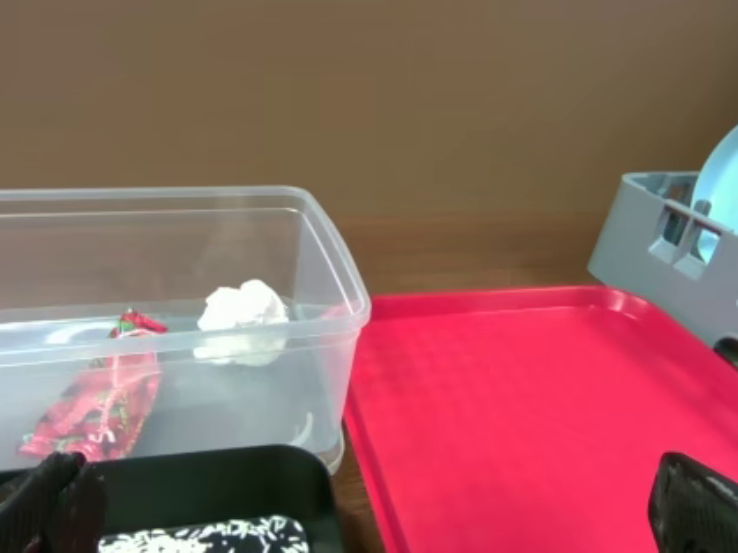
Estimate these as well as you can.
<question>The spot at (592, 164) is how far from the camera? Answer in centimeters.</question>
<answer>70.2</answer>
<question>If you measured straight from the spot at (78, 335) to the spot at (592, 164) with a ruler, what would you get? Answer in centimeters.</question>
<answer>59.5</answer>
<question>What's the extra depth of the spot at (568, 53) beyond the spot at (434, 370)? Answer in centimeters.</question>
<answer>21.7</answer>
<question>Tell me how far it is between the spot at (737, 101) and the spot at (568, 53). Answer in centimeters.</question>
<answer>27.0</answer>
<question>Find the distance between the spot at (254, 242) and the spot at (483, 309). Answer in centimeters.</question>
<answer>19.7</answer>
